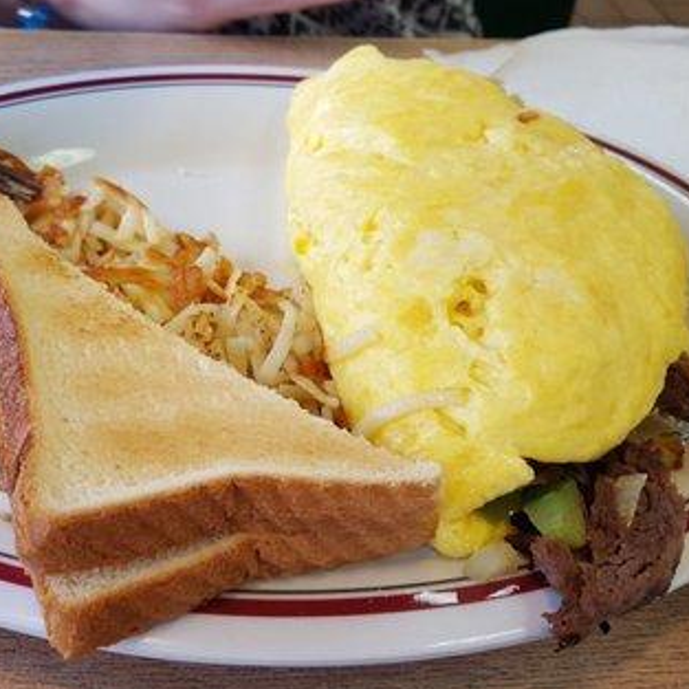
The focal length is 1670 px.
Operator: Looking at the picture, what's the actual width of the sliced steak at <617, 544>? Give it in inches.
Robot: 1.3
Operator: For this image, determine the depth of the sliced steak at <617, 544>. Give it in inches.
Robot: 15.5
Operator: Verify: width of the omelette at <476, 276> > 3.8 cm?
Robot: Yes.
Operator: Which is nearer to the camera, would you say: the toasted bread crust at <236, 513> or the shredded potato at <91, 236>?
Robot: toasted bread crust
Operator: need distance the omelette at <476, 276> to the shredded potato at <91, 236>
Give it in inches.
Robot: 5.3
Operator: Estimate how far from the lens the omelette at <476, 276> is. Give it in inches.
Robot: 17.2
